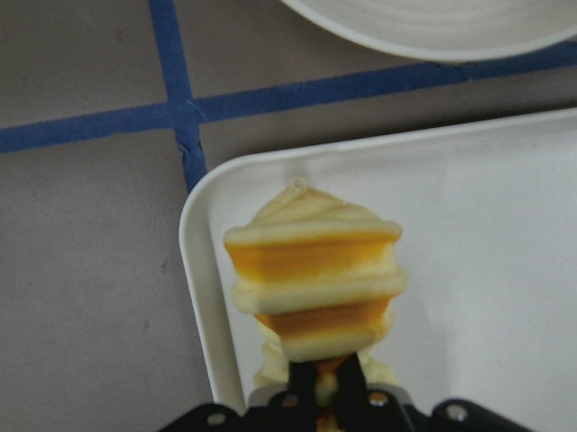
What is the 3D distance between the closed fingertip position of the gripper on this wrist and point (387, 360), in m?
0.050

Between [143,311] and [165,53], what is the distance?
4.50 inches

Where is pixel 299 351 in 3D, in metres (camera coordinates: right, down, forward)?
(0.003, 0.042, 0.130)

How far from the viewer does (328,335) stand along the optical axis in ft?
0.432

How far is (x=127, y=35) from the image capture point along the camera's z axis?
16.5 cm

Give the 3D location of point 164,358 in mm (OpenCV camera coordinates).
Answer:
(-60, 68, 200)

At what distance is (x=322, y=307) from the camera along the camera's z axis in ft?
0.431

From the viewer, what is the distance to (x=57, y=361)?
0.201 meters

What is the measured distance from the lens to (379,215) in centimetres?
17.8

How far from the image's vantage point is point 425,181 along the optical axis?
17.5cm

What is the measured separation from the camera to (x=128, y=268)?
18.9 centimetres

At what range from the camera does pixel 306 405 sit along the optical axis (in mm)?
113

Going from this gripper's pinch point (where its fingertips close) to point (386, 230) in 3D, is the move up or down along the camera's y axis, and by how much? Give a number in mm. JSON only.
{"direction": "up", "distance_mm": 53}

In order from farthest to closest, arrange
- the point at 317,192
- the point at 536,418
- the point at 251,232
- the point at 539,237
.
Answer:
the point at 536,418 > the point at 539,237 > the point at 317,192 > the point at 251,232

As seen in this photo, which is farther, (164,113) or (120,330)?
(120,330)

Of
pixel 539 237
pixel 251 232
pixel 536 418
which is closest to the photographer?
pixel 251 232

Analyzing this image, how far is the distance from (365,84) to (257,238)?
0.083 meters

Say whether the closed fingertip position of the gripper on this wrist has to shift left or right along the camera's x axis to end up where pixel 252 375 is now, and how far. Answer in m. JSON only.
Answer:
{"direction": "left", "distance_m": 0.030}

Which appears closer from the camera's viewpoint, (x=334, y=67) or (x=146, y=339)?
(x=334, y=67)

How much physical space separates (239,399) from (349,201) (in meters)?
0.109

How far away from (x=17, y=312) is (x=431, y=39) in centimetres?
21.3

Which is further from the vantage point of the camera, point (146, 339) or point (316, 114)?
point (146, 339)

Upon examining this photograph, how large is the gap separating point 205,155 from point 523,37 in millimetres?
125

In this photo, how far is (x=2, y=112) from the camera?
0.173 m

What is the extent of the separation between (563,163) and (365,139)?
0.277ft

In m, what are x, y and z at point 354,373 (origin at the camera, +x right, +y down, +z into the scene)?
(0.020, 0.049, 0.131)

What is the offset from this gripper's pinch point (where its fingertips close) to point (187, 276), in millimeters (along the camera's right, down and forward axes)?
(-55, -33, 14)
